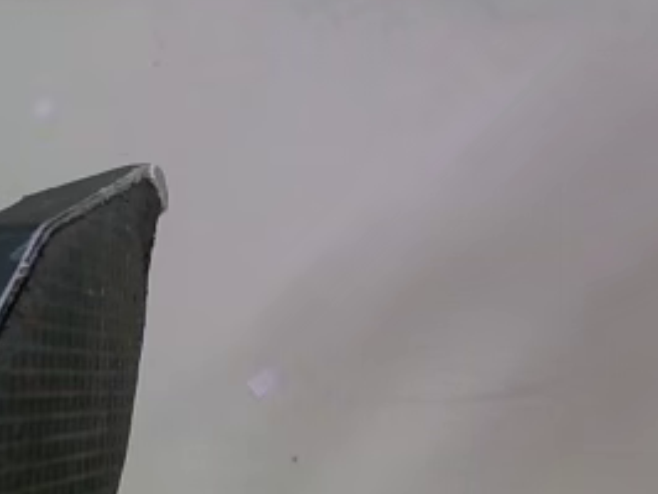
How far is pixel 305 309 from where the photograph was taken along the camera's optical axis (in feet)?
0.70

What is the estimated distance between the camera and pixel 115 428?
0.09 m

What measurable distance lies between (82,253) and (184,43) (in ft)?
0.62

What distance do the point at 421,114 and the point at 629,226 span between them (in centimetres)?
5.8

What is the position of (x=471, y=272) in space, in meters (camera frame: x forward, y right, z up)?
(0.212, 0.031, -0.005)

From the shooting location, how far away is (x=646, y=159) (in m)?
0.22

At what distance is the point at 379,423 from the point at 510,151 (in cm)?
7.1

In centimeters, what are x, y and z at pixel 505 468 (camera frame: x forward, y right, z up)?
(19.0, 3.4, -4.2)

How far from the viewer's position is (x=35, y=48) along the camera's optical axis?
271 millimetres

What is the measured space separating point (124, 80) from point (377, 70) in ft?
0.22

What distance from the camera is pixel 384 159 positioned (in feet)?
0.76

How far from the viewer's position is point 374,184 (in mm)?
228

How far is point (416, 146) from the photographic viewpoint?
231 millimetres

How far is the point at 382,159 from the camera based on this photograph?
0.23 meters

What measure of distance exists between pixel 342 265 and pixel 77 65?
3.92 inches

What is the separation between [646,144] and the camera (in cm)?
21.9

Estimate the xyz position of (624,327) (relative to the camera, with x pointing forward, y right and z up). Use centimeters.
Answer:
(19.7, 6.1, -1.6)

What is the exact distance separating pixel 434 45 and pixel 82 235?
17.8 centimetres
